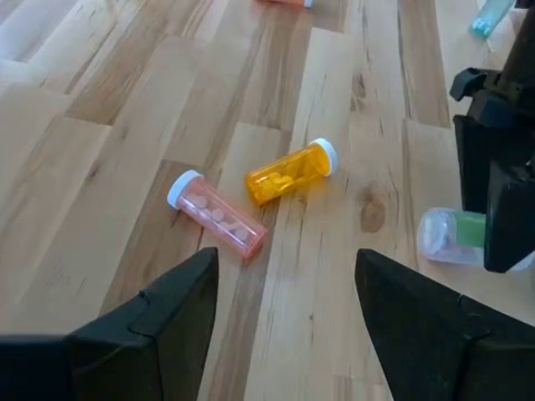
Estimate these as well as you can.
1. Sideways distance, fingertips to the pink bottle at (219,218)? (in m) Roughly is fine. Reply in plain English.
Centering the tool tip on the pink bottle at (219,218) calls for a sideways translation of 0.04 metres to the left.
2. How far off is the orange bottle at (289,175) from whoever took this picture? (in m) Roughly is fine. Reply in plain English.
The photo places the orange bottle at (289,175) at a depth of 0.25 metres.
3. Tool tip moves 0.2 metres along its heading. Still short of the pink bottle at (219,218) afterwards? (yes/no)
no
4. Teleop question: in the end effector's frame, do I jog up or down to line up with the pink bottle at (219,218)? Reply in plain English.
In the gripper's own frame, the vertical direction toward the pink bottle at (219,218) is down.
